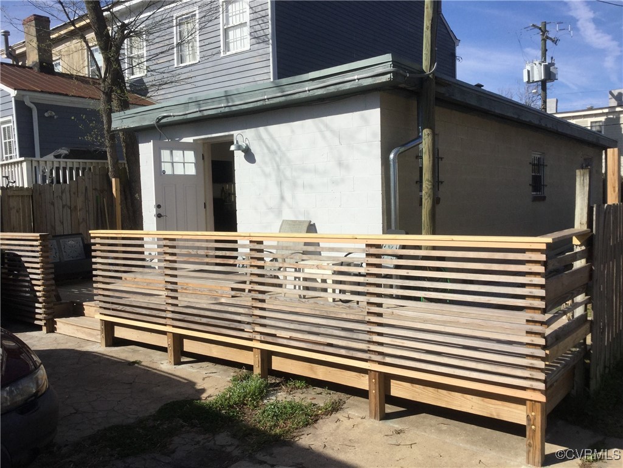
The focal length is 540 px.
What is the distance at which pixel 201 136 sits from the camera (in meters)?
8.01

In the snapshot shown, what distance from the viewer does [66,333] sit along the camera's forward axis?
6.75 metres

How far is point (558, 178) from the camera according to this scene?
11.6m

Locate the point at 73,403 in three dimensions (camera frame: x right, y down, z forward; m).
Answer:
(-1.95, 1.39, 4.40)

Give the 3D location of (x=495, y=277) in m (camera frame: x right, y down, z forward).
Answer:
(1.11, 0.26, 3.23)

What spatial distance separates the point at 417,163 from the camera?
6.91 m

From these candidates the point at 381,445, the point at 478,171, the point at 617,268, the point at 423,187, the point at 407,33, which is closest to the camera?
the point at 381,445

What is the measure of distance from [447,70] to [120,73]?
10.1 meters

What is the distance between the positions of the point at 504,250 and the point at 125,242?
17.6 ft

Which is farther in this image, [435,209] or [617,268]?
[435,209]

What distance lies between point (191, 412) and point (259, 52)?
29.8 ft

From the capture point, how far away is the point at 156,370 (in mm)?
5203

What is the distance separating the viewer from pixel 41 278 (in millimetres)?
6738

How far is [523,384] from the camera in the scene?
3176 millimetres

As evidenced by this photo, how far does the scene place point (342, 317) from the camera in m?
3.99

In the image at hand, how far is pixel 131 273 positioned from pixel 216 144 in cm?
484

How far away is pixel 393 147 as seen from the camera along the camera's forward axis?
638 centimetres

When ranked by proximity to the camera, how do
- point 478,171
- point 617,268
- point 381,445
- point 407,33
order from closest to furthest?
point 381,445 → point 617,268 → point 478,171 → point 407,33

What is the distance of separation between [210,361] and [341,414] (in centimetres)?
187

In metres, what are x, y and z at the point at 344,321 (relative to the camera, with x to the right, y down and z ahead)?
(0.25, 0.65, 4.00)

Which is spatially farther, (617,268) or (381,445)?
(617,268)

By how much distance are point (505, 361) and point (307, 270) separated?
3.55m

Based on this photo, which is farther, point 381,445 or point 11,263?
point 11,263
